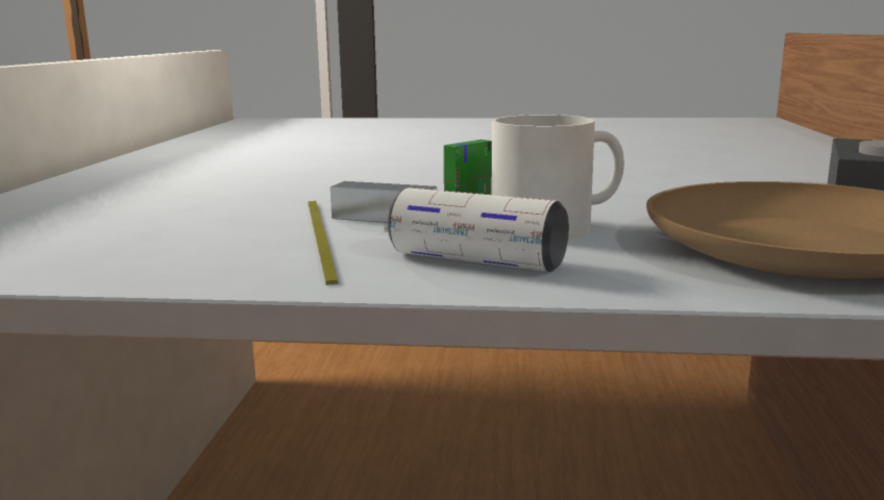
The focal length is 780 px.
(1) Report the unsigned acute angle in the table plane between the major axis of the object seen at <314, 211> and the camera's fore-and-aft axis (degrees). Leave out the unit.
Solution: 12
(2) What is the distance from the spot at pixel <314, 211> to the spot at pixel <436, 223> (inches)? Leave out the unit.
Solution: 8.5
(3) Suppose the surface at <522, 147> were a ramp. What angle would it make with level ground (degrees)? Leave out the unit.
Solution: 90
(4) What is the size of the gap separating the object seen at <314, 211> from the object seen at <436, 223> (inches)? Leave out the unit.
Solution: 1.9
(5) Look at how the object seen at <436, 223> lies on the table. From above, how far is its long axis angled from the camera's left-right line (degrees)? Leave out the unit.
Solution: 26
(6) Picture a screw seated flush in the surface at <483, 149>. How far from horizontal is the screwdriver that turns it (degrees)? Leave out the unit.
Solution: 0
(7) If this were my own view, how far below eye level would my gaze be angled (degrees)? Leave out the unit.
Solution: 16
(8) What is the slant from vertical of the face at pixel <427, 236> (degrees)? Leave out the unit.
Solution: 9
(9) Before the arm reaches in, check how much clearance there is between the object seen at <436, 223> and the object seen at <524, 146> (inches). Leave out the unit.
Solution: 1.8
